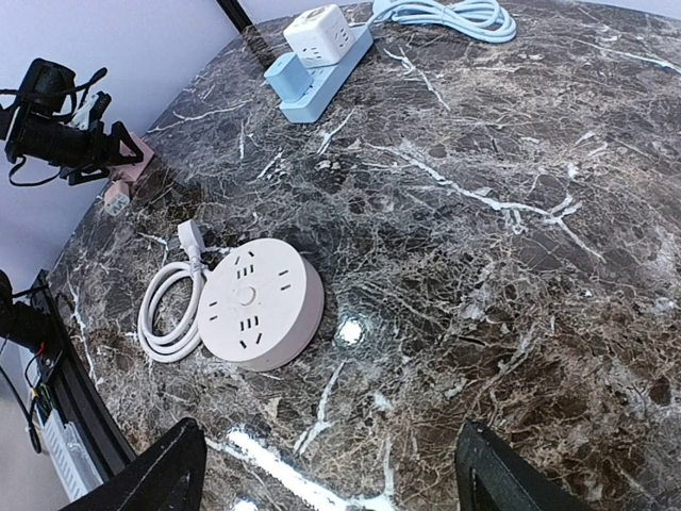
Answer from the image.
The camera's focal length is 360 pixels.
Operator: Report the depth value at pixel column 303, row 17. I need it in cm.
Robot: In this image, the depth of pixel column 303, row 17 is roughly 36.5 centimeters.
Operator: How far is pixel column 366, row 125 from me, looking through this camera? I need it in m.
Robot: The range from the camera to pixel column 366, row 125 is 0.350 meters.
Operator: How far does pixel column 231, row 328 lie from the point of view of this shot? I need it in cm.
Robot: In camera coordinates, pixel column 231, row 328 has a depth of 25.6 centimeters.
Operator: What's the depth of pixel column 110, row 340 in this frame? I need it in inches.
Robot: The camera is separated from pixel column 110, row 340 by 14.3 inches.
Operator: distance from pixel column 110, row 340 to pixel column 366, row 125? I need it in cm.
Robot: The distance from pixel column 110, row 340 to pixel column 366, row 125 is 37.1 centimeters.
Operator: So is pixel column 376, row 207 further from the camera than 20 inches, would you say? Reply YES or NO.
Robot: NO
